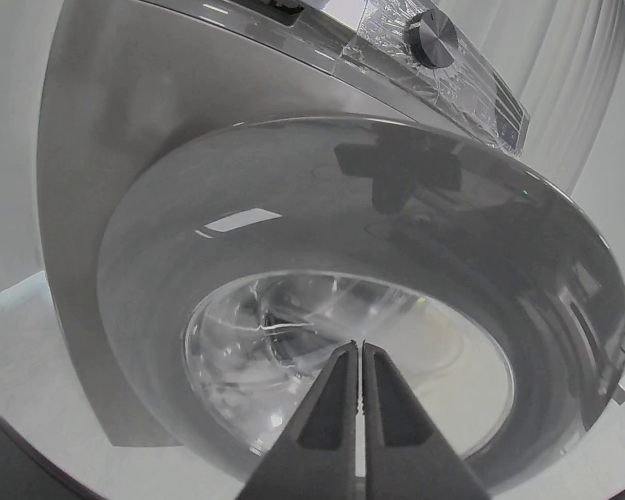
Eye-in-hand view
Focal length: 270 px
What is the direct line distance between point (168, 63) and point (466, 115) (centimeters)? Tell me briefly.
That's roughly 30.8 centimeters.

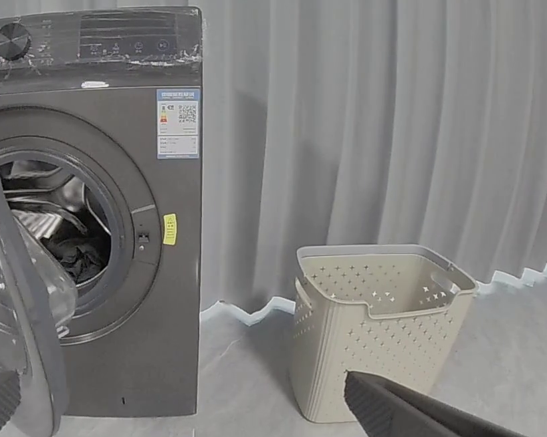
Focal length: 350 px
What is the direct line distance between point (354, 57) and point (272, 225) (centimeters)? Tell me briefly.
That's roughly 55.6 centimeters.

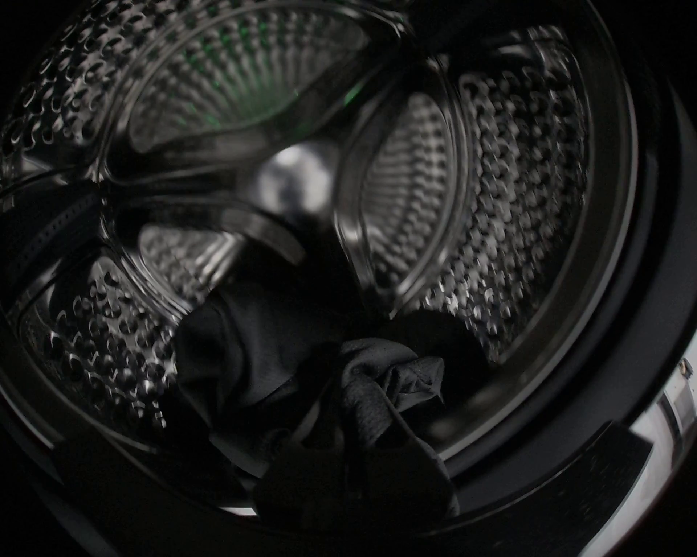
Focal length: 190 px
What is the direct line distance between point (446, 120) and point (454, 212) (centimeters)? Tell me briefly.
That's roughly 13.9 centimeters.

